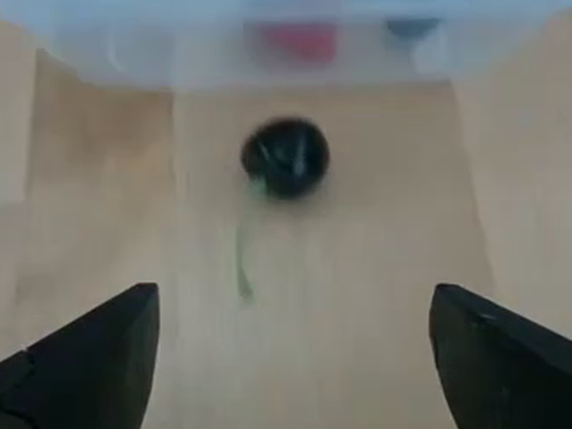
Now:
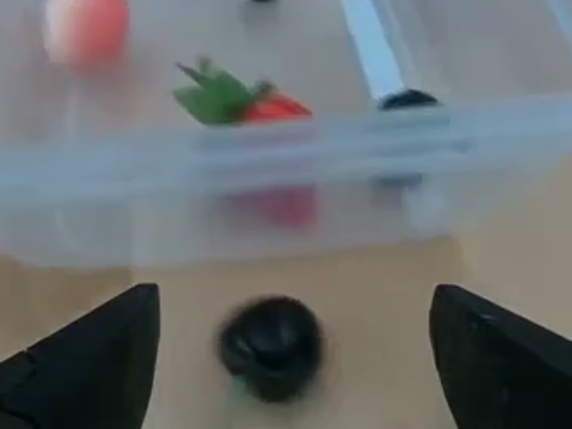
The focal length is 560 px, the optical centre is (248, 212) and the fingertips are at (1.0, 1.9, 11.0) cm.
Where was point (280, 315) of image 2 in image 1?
[298, 135]
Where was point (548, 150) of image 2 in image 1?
[536, 4]
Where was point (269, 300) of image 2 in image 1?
[289, 121]
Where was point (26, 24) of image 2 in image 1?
out of view
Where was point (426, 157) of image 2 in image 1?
[437, 5]
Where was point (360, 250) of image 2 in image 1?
[369, 87]
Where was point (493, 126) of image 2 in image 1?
out of view
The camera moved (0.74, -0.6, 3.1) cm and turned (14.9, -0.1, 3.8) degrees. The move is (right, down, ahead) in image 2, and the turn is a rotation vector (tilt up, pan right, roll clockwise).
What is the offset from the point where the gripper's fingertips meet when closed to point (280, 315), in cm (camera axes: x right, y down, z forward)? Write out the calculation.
Same point in image 1: (298, 135)
Lens distortion: small
With the camera's turn undone = (298, 135) rotated by (-14.9, 0.1, -3.8) degrees = (299, 278)
Disparity in y = 278 - 315 = -37 px
Pixels from centre = 278 - 212 = 66 px
Depth = (focal length · move down - pixels from centre · move ahead) / disparity = (560 · (-0.6) - 66 · 3.1) / (-37) = (-336 - 204.6) / (-37) = -540.6 / (-37) = 14.6 cm
Right of the camera = (x - centre x) · depth / focal length = (280 - 248) · 14.6 / 560 = 0.8 cm
Down from the camera = (y - centre y) · depth / focal length = (315 - 212) · 14.6 / 560 = 2.7 cm
Offset = (right, down, depth) - fingertips = (0.8, 2.7, 14.6) - (1.0, 1.9, 11.0) = (-0.2, 0.8, 3.6) cm
Between the fingers? no
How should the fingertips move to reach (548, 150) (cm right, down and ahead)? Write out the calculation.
Same point in image 1: (536, 4)
Lens distortion: small
With the camera's turn undone = (536, 4) rotated by (-14.9, 0.1, -3.8) degrees = (510, 141)
Disparity in x = 510 - 548 = -38 px
Pixels from centre = 510 - 248 = 262 px
Depth = (focal length · move right - pixels from centre · move ahead) / disparity = (560 · 0.74 - 262 · 3.1) / (-38) = (414.4 - 812.2) / (-38) = -397.8 / (-38) = 10.5 cm
Right of the camera = (x - centre x) · depth / focal length = (548 - 248) · 10.5 / 560 = 5.6 cm
Down from the camera = (y - centre y) · depth / focal length = (150 - 212) · 10.5 / 560 = -1.2 cm
Offset = (right, down, depth) - fingertips = (5.6, -1.2, 10.5) - (1.0, 1.9, 11.0) = (4.6, -3.1, -0.5) cm
Between the fingers? no
